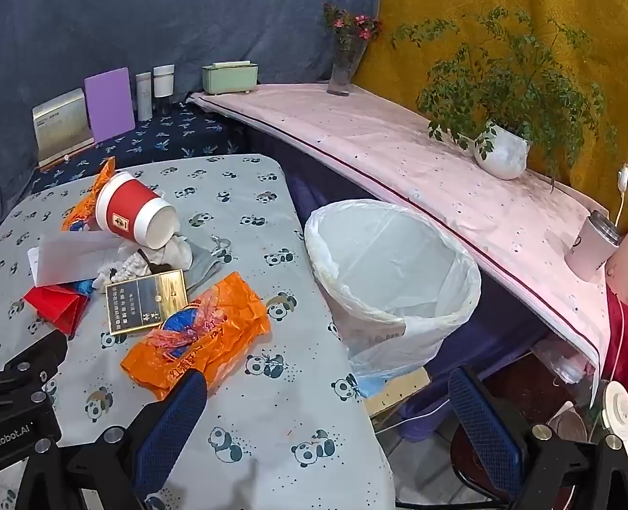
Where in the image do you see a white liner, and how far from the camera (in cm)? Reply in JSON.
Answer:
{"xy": [395, 273], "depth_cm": 54.1}

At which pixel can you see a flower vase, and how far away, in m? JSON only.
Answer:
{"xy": [345, 66], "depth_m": 1.079}

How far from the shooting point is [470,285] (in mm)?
361

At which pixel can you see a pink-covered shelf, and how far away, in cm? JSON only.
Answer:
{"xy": [405, 157], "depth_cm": 63.1}

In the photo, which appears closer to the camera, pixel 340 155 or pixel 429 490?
pixel 340 155

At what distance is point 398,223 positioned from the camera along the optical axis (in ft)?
1.610

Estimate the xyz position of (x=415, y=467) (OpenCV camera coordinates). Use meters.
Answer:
(0.338, 0.706, 0.771)

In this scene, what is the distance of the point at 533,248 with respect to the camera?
0.433 meters

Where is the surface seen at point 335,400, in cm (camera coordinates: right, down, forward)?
(1.9, 12.8, 24.1)

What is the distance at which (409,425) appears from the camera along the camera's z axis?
0.802 m

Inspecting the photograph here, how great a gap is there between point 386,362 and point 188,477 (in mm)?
257

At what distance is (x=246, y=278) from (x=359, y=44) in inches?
46.06

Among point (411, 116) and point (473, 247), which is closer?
point (473, 247)

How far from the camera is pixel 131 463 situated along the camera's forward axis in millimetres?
52

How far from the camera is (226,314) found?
0.284 meters

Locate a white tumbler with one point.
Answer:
(592,244)

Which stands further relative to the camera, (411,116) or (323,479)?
(411,116)

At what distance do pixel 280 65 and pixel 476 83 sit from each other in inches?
33.14

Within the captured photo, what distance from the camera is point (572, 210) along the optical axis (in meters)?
0.643

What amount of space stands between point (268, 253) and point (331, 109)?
0.702m

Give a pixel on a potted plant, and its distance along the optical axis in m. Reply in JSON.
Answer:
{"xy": [503, 150], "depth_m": 0.623}

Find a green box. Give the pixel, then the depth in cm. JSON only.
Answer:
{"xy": [230, 78], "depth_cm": 90.4}

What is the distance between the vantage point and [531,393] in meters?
0.528
